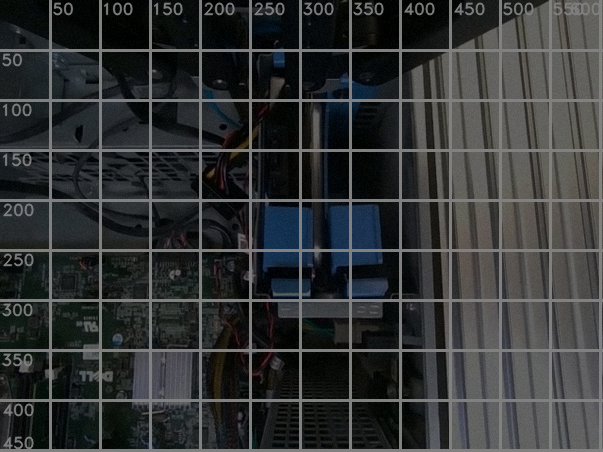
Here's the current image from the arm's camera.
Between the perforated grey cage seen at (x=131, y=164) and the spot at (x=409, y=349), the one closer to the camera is the spot at (x=409, y=349).
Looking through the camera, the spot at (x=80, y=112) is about 8.7 inches away.
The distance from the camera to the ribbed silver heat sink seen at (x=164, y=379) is 10.9 inches.
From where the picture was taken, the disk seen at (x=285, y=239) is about 6.3 inches away.
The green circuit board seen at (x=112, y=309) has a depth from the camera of 11.5 inches.
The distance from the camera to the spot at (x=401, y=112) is 7.3 inches.
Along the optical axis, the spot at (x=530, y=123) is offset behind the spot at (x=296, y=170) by 6.0 inches.
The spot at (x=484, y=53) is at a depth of 13.0 inches.
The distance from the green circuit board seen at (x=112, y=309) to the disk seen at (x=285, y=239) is 8.0 inches.
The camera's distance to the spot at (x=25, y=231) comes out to 12.3 inches.
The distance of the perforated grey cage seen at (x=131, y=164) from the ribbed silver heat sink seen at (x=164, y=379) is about 6.3 inches.
